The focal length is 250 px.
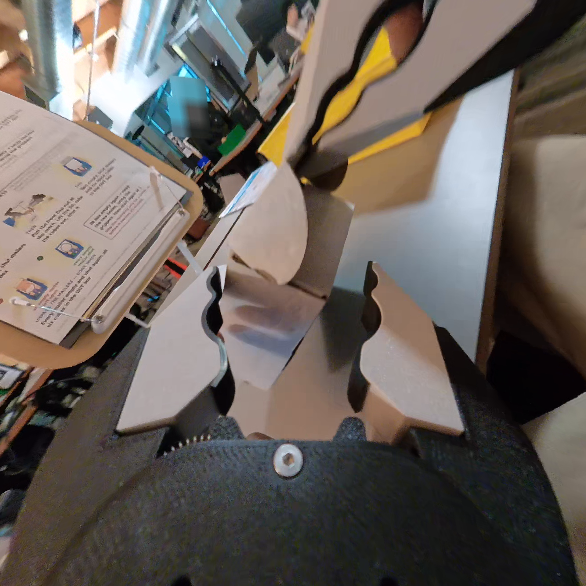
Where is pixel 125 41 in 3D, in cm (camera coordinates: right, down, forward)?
(-326.7, -491.4, 480.7)

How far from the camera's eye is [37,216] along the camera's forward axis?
32.7 centimetres

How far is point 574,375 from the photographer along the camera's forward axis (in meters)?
0.219

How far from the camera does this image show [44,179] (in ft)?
1.125

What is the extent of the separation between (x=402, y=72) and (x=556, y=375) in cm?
29.2

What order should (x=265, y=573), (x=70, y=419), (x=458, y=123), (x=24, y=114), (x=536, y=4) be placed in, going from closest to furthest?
(x=265, y=573) → (x=70, y=419) → (x=536, y=4) → (x=458, y=123) → (x=24, y=114)

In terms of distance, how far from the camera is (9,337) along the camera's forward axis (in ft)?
0.945

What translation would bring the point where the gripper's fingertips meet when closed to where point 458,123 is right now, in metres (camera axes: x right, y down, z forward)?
(0.197, -0.187, 0.139)

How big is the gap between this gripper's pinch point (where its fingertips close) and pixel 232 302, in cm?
4.2

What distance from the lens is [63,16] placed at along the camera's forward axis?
2.721 m

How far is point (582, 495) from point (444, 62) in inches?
9.24

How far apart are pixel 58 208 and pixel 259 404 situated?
378 mm

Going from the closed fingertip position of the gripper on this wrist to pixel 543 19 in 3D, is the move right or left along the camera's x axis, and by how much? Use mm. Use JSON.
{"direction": "right", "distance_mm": 85}

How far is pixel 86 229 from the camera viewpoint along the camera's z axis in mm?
340

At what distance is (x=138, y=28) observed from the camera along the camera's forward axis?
4.598 meters

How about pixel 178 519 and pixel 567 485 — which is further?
pixel 567 485

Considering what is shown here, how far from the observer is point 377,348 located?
8.1cm

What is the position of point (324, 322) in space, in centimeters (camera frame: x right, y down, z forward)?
(3.2, 3.1, 25.4)

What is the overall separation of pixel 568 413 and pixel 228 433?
253 mm

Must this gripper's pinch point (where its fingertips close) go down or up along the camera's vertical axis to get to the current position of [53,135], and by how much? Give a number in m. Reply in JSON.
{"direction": "up", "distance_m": 0.219}

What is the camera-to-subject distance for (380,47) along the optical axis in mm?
384

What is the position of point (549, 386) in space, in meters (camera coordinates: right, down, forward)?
(0.239, 0.087, 0.229)

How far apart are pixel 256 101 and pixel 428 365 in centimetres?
352.9

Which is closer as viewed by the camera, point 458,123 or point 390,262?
point 390,262

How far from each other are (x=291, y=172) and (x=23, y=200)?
42.1 centimetres

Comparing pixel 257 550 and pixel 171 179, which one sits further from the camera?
pixel 171 179

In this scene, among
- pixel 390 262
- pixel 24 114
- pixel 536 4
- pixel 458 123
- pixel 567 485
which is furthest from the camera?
pixel 24 114
